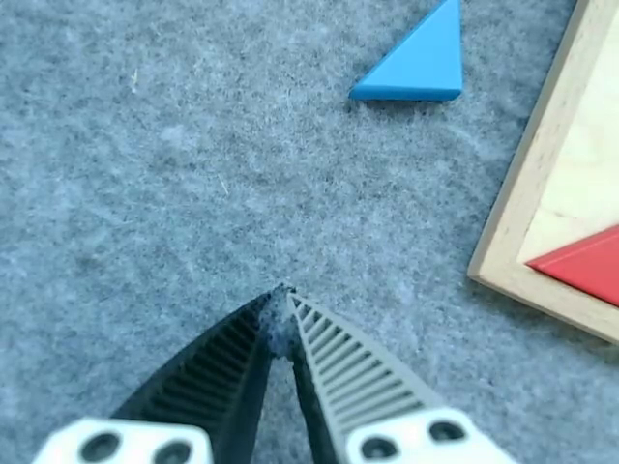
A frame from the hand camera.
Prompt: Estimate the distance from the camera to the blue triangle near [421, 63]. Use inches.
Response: Looks like 5 inches.

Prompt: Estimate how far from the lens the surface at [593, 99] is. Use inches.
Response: The camera is 6 inches from the surface at [593, 99].

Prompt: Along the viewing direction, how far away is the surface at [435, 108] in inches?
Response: It's 5 inches away.

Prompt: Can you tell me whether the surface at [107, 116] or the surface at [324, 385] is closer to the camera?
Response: The closer one is the surface at [324, 385].

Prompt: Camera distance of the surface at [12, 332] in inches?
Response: Depth: 5 inches.

